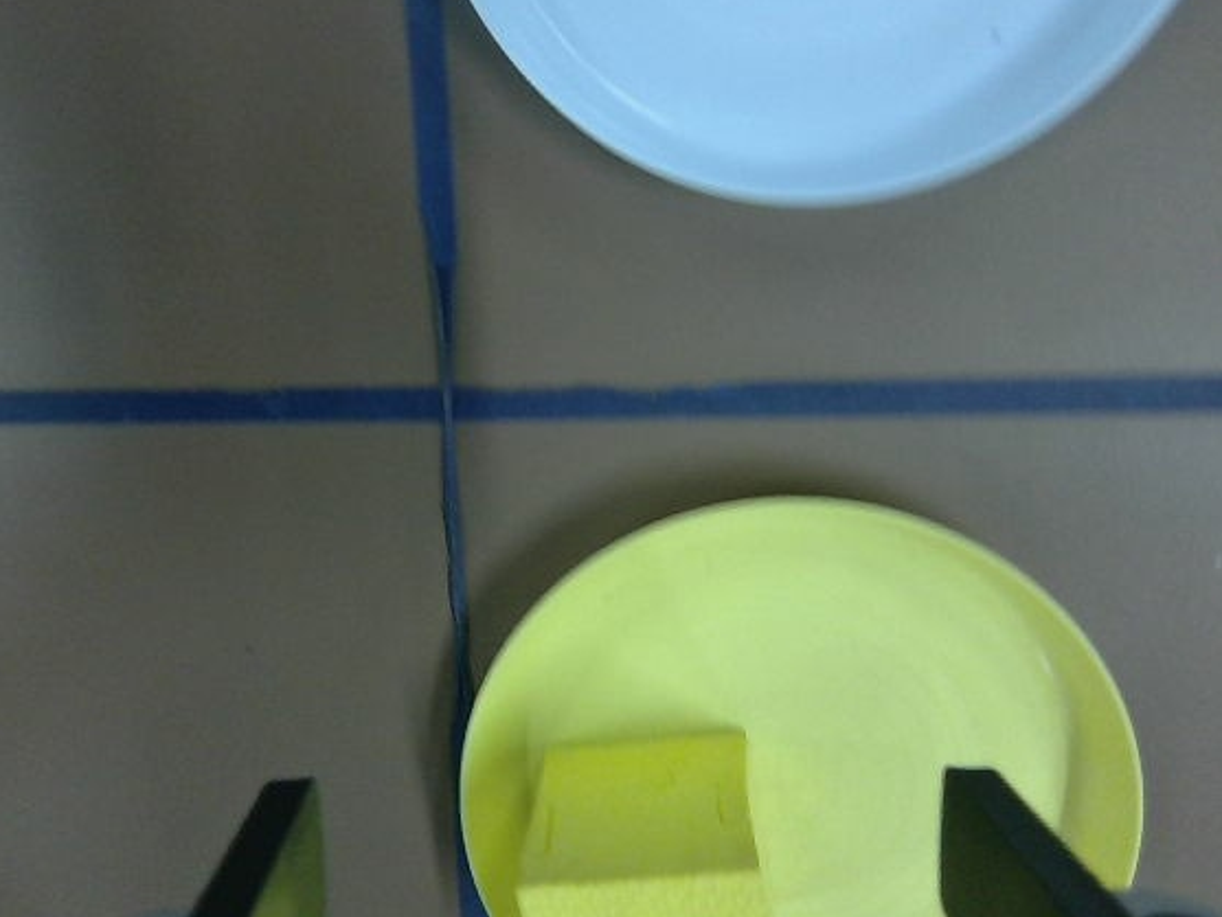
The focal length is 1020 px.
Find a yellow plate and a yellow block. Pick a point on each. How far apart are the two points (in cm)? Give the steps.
Yellow plate: pixel (894, 626), depth: about 29.5 cm
Yellow block: pixel (646, 832), depth: about 27.7 cm
Offset across the image: about 9.1 cm
Depth offset = 29.5 - 27.7 = 1.8 cm
Total distance = sqrt(offset across the image^2 + depth offset^2) = sqrt(9.1^2 + 1.8^2) = 9.3 cm
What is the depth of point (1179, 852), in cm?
30.5
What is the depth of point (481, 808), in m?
0.307
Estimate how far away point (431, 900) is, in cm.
33.4
